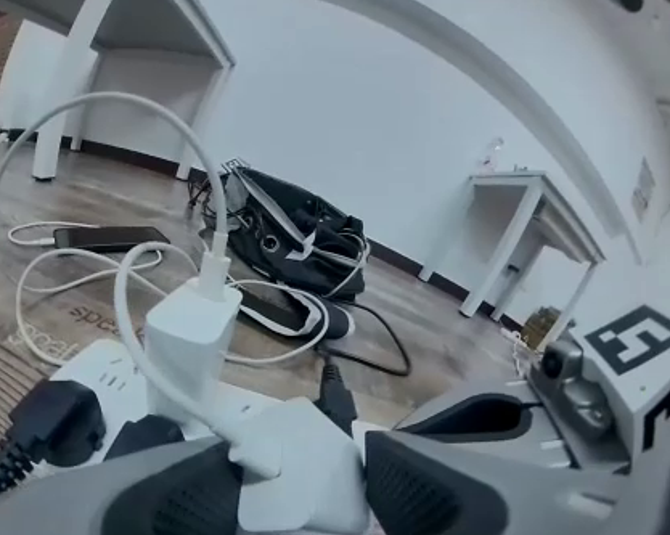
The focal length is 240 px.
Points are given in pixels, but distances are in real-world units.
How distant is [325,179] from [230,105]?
0.699 metres

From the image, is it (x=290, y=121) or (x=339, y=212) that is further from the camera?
(x=290, y=121)

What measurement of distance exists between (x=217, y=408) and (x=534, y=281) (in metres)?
2.351

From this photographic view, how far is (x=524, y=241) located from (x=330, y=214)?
165.1 cm

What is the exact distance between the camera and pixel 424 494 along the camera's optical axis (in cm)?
4.8

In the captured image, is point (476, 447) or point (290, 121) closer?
point (476, 447)

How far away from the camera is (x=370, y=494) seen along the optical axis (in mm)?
70

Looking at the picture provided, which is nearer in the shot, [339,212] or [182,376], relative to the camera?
[182,376]

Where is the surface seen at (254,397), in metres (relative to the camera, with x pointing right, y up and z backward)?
(-0.050, -0.080, -0.130)

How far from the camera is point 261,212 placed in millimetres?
410

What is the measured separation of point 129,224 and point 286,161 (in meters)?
1.115

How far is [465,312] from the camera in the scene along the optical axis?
42.82 inches

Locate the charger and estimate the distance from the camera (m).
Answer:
(299, 481), 0.057 m

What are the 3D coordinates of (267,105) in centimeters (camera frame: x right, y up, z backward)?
(-35.5, 93.4, -126.4)

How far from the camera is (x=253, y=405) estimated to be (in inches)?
4.89

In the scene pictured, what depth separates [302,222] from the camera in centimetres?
55.9

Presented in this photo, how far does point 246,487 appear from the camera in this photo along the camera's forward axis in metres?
0.059

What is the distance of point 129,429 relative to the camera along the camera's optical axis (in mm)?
56
